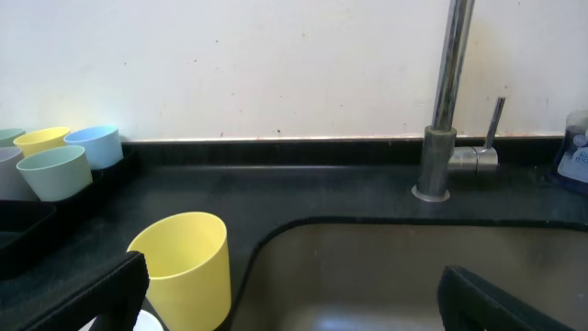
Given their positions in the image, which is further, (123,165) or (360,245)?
(123,165)

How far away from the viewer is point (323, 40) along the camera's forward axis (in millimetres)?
420

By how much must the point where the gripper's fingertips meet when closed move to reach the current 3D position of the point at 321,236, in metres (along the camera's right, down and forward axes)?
(0.031, 0.051, 0.257)

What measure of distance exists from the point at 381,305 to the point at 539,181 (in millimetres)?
269

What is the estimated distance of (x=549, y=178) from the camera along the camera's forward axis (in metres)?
0.396

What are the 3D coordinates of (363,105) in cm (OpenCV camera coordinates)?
(10.4, -9.6, 45.1)

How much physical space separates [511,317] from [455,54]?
0.332 metres

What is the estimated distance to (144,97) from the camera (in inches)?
18.97

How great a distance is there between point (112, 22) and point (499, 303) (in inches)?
21.46

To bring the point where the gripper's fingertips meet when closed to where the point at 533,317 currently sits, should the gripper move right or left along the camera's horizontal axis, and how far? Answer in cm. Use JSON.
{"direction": "right", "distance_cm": 5.2}

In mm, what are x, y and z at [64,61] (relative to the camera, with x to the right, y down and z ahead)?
(-364, -171, 471)

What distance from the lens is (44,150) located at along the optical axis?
1.394 feet

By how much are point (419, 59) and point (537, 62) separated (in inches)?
6.05

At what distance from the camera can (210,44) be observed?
438mm

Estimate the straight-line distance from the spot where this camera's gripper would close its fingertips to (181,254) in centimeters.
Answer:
20.0

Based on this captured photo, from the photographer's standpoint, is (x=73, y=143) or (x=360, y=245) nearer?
(x=360, y=245)

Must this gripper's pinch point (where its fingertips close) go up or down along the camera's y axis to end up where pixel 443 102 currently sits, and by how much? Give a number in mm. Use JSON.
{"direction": "up", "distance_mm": 106}

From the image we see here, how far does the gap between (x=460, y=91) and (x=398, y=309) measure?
12.17 inches

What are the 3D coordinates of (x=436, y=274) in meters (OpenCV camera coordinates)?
(0.161, 0.119, 0.337)

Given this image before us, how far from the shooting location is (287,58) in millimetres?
435

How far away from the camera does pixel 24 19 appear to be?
0.449 m

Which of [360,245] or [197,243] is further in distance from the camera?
[360,245]

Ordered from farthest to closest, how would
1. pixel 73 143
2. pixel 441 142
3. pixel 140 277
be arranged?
pixel 73 143
pixel 441 142
pixel 140 277

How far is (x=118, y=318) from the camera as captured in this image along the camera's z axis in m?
0.083

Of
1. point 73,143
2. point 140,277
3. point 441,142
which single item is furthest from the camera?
point 73,143

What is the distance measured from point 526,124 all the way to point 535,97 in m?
0.040

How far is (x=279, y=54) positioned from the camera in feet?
1.424
